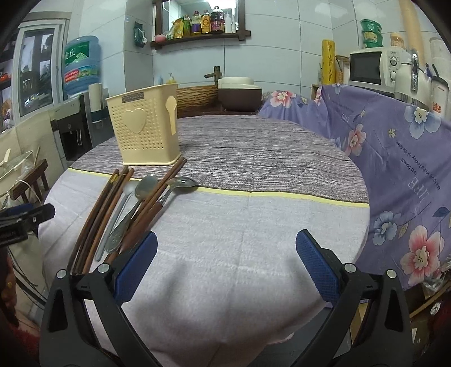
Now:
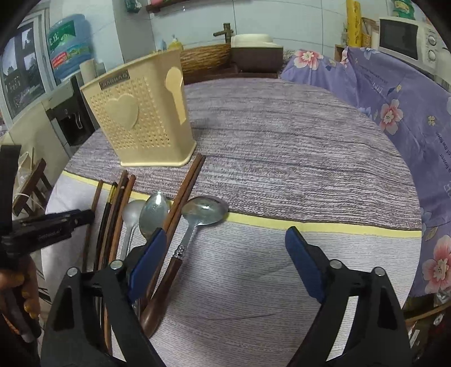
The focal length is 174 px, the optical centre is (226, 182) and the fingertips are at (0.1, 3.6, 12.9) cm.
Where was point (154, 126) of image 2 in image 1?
[154, 133]
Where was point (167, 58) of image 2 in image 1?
[169, 88]
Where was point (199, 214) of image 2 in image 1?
[178, 183]
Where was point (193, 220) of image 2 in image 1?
[173, 185]
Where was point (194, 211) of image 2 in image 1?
[174, 182]
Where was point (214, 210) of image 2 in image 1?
[188, 183]
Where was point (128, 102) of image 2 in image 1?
[139, 114]
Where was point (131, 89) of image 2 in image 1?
[143, 105]
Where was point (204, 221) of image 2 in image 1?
[180, 186]
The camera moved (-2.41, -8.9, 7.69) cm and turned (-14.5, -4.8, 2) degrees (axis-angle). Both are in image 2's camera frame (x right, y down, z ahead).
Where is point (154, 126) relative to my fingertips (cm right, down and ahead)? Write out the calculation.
Match in image 1: (154, 133)
Lens distortion: large, but it has little effect on this depth
Without the rotation = (154, 133) rotated by (14.5, 4.8, -2) degrees = (161, 86)
Disparity in y = 86 - 126 = -40 px
Pixels from centre = 86 - 182 = -96 px
Depth = (focal length * move down - pixels from centre * move ahead) / disparity = (174 * (-8.9) - (-96) * 7.69) / (-40) = (-1548.6 - (-738.24)) / (-40) = -810.36 / (-40) = 20.3 cm
Right of the camera ~ -9.3 cm
Down from the camera ~ -7.2 cm
From the fingertips = (right, down, depth) - fingertips = (-9.3, -7.2, 20.3) - (0.1, 3.6, 12.9) = (-9.4, -10.8, 7.4) cm
Between the fingers? no
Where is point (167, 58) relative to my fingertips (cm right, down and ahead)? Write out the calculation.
Match in image 1: (169, 88)
Lens distortion: too large to triangulate
Depth ~ 14.5 cm
Right of the camera ~ -6.4 cm
Down from the camera ~ -13.4 cm
From the fingertips = (right, down, depth) - fingertips = (-6.4, -13.4, 14.5) - (0.1, 3.6, 12.9) = (-6.5, -17.0, 1.6) cm
Between the fingers? no
